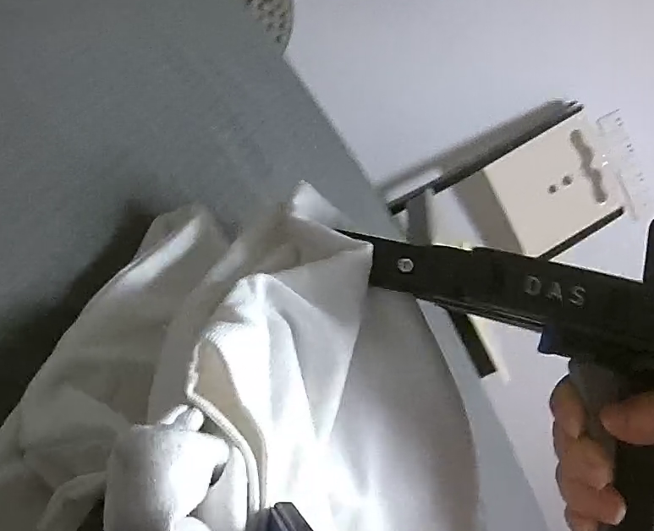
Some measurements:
Report the depth value at the spot at x=488, y=141.
A. 174.3 cm
B. 301.4 cm
A
which one is more distant the spot at x=62, y=433 or the spot at x=582, y=8
A. the spot at x=62, y=433
B. the spot at x=582, y=8
B
How far back from the lens is the spot at x=377, y=90?
A. 354.5 cm
B. 171.7 cm
B
Is the spot at x=124, y=134 in front of the spot at x=595, y=284, as seen from the camera?
A. Yes
B. No
B
Given 50 cm, is the spot at x=557, y=320 nearer the camera than that?
A. Yes
B. No
A
Length of the straight line joining the spot at x=124, y=134 and the spot at x=595, y=284?
A. 11.8 cm
B. 34.0 cm
C. 20.1 cm
C
